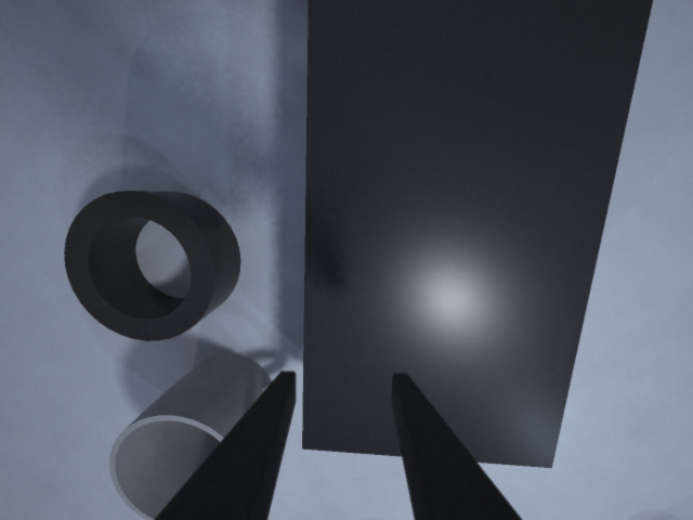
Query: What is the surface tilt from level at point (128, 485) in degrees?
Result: 89°
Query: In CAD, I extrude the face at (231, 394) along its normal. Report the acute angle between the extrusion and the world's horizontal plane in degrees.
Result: 3°
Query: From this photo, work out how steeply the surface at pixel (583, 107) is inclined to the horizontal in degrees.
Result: 0°
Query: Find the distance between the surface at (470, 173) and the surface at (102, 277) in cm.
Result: 26.7 cm
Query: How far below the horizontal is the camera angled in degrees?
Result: 78°
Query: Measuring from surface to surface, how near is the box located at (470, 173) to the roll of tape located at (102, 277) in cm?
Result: 7.2 cm
